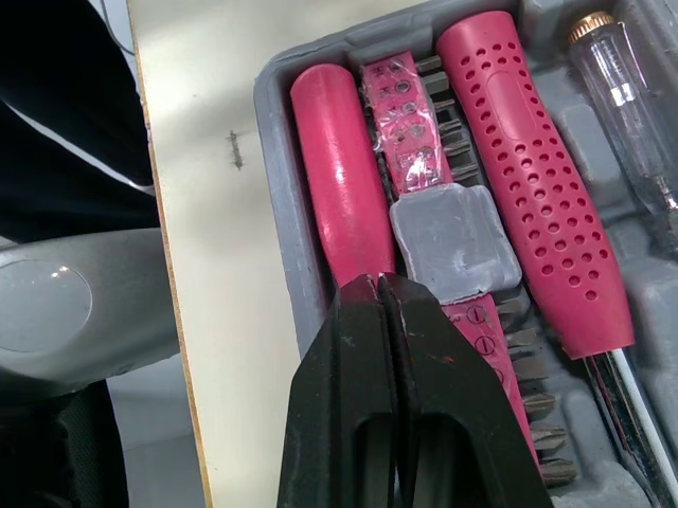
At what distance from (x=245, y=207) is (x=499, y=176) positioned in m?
0.078

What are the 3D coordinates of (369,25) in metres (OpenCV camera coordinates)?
(0.009, -0.067, 0.121)

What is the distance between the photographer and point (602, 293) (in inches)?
3.68

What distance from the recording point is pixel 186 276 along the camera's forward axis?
13.5 cm

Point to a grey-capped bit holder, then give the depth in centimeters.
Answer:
(451, 238), 10.4 centimeters

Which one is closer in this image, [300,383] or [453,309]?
[300,383]

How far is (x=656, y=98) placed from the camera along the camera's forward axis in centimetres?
10.4

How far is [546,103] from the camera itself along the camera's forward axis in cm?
11.8

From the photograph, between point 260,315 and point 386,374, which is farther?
point 260,315

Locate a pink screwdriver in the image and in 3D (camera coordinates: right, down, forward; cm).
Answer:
(339, 191), at (0.0, -1.7, 11.3)

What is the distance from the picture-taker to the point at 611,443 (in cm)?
9.3

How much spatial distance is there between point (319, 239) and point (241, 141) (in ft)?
0.160

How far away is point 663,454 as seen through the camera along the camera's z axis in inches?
3.42

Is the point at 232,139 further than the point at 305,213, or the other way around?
the point at 232,139

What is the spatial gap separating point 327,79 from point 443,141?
0.039 metres

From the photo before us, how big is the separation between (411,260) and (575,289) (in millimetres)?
38

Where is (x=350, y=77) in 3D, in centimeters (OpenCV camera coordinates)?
(0.3, -5.4, 12.6)

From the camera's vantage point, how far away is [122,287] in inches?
10.05

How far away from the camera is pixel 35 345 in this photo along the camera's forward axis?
22.6 centimetres
